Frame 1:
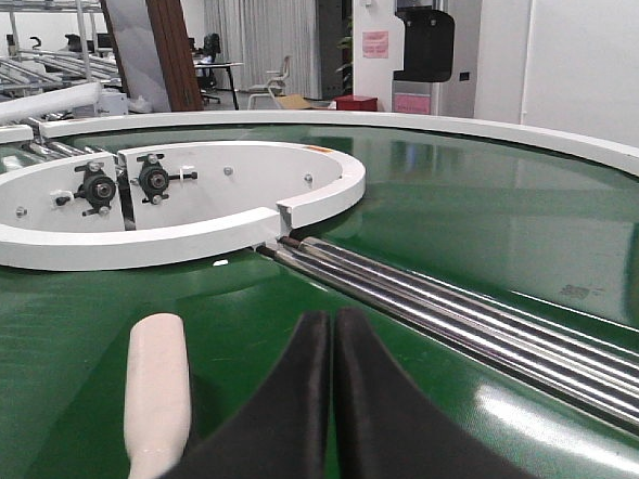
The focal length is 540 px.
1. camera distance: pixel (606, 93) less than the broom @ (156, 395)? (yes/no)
no
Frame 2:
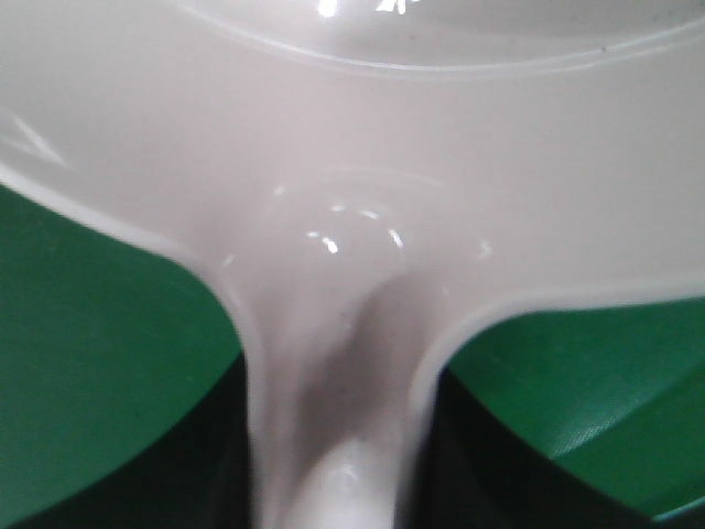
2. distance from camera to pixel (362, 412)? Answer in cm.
10.1 cm
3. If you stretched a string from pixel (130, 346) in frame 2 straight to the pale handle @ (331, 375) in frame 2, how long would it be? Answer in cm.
12.1 cm
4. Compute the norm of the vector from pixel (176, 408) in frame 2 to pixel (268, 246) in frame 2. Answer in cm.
13.6 cm
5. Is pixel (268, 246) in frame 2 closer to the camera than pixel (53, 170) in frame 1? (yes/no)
yes
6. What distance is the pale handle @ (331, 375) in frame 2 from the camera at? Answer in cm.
10.3 cm
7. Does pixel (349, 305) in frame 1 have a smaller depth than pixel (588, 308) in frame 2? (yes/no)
no
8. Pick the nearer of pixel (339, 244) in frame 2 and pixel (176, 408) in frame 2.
pixel (339, 244) in frame 2
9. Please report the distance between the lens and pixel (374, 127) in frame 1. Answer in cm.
159.8 cm
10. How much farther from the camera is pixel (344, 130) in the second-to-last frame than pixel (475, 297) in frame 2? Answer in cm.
144.5 cm
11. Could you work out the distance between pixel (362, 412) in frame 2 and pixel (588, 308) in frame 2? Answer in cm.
7.2 cm
